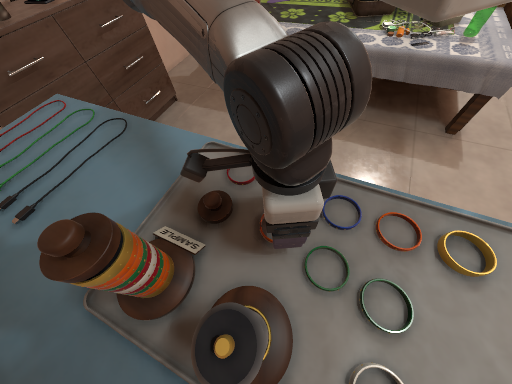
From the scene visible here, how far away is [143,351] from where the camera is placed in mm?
255

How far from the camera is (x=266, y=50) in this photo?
0.356 ft

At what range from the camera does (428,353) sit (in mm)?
229

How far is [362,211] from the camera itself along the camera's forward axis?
0.328 meters

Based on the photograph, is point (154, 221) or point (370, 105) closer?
point (154, 221)

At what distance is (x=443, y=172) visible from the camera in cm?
127.2

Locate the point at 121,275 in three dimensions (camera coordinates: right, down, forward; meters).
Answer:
(-0.126, 0.078, 0.191)

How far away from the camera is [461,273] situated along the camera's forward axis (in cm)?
26.7

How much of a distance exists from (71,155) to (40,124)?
182 millimetres

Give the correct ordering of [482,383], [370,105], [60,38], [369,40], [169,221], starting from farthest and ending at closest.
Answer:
[370,105], [369,40], [60,38], [169,221], [482,383]

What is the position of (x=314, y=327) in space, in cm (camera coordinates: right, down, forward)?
(7.2, 16.6, 25.0)

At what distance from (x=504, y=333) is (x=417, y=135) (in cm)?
160.3

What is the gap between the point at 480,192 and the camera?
3.874 ft

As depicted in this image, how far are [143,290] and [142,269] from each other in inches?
1.51

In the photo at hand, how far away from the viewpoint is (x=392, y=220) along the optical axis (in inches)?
12.43

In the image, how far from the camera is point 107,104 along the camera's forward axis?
4.469 feet

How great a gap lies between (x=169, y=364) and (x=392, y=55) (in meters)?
1.665

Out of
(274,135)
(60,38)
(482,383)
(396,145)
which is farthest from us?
(396,145)

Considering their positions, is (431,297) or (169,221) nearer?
(431,297)

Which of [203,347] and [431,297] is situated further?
[431,297]

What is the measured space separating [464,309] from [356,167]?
1.208m

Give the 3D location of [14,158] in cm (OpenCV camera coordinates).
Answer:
(-55.2, -7.7, 46.5)

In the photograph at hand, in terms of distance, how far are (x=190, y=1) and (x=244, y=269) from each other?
0.950 ft
